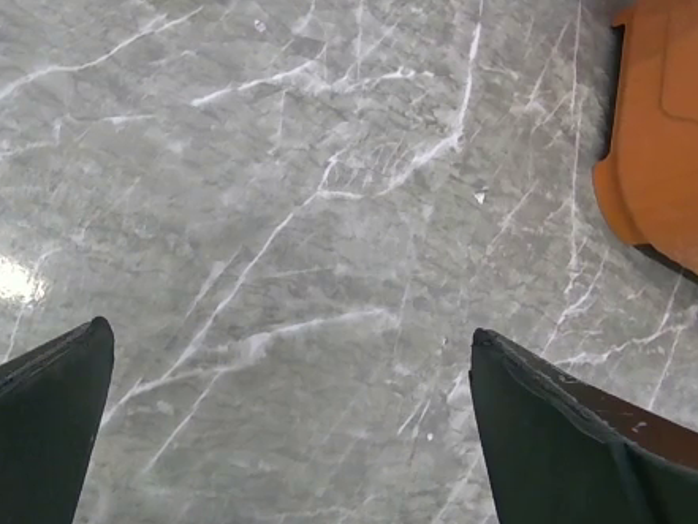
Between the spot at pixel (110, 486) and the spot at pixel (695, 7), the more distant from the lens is the spot at pixel (695, 7).
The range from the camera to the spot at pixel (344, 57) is 377 mm.
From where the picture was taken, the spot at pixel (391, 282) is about 368 mm away.
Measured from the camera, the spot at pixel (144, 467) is 280 mm away.
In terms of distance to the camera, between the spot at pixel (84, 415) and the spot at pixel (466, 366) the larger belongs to the spot at pixel (466, 366).
